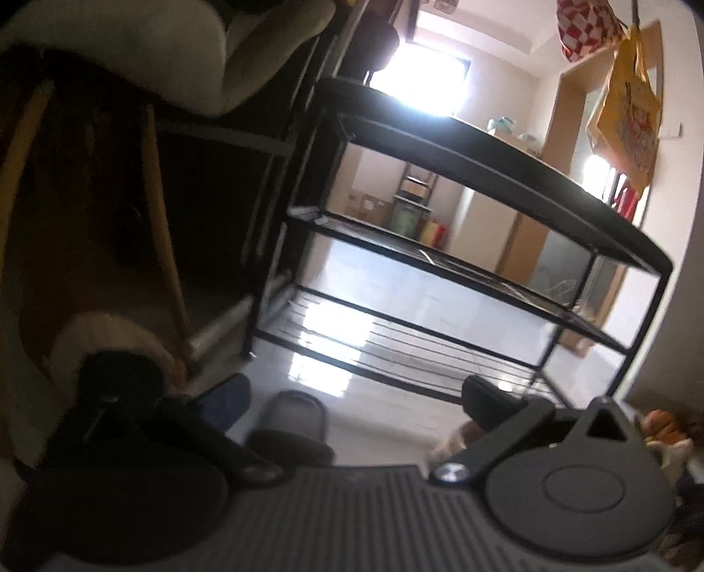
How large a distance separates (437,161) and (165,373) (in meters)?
0.588

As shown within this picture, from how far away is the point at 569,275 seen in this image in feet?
8.367

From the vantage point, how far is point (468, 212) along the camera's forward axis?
2.595 metres

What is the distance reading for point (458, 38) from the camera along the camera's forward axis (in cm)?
246.7

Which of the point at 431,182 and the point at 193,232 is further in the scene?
the point at 431,182

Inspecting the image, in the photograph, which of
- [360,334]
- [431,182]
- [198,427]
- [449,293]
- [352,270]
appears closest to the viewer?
[198,427]

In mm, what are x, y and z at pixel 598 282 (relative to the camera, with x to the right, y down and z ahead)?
(1283, -73, 1364)

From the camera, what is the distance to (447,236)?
114.57 inches

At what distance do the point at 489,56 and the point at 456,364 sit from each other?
11.224ft

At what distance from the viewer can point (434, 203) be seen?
2.992m

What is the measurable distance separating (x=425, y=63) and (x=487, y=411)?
12.032ft

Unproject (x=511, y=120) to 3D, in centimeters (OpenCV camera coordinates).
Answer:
(143.4, -161.6, 242.0)

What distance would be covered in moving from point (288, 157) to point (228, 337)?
366 mm

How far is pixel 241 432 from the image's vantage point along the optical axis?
377 mm

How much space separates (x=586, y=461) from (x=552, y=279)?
308.5cm

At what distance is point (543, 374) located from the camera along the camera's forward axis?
2.613 feet

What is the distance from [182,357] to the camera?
1.236 feet

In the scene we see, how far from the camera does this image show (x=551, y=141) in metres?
2.232

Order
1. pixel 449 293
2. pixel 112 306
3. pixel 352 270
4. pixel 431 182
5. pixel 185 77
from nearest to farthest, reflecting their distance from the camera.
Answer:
pixel 185 77, pixel 112 306, pixel 352 270, pixel 449 293, pixel 431 182

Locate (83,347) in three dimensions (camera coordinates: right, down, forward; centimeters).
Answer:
(-27.7, 5.3, 24.1)

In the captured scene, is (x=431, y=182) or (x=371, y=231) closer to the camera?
(x=371, y=231)

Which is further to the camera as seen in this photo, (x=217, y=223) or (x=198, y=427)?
(x=217, y=223)

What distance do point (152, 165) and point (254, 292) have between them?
25.4 centimetres
